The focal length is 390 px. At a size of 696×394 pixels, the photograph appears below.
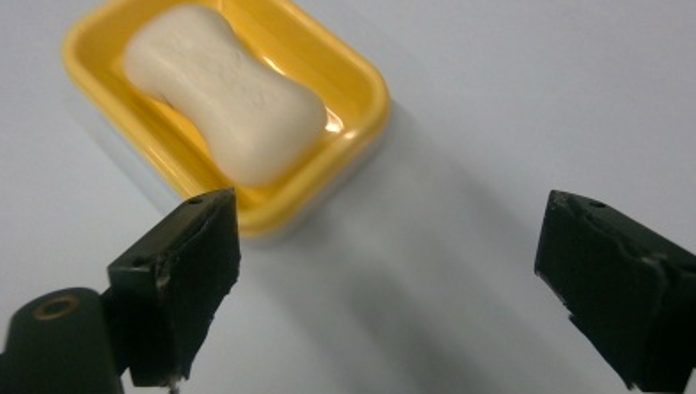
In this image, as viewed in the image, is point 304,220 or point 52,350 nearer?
point 52,350

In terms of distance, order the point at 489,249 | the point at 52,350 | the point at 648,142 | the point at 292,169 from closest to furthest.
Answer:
the point at 52,350, the point at 292,169, the point at 489,249, the point at 648,142

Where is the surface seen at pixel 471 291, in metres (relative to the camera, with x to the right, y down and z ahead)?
(0.055, 0.042, 0.172)

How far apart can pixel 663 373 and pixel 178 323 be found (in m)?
0.084

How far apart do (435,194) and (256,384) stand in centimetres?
11.5

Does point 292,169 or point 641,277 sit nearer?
point 641,277

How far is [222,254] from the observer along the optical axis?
0.280ft

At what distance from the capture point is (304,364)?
160 mm

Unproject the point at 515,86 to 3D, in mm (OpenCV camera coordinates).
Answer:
(91, -60, 208)

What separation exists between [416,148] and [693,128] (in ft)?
0.495

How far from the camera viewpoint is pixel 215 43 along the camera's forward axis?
6.25 inches

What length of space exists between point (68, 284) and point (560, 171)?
0.235m

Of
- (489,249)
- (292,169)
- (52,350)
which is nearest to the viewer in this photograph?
(52,350)

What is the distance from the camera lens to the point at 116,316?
0.065m

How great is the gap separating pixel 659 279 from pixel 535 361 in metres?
0.119

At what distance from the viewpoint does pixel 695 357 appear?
0.064 metres

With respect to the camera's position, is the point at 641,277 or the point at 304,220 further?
the point at 304,220

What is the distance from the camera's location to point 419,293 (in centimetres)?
17.1

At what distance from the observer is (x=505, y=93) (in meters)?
0.206

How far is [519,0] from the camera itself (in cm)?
22.8

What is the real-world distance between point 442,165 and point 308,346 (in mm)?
105

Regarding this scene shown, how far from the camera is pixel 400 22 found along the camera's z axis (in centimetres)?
21.9

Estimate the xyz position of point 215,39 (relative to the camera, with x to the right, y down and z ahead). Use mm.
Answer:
(-55, -65, 159)
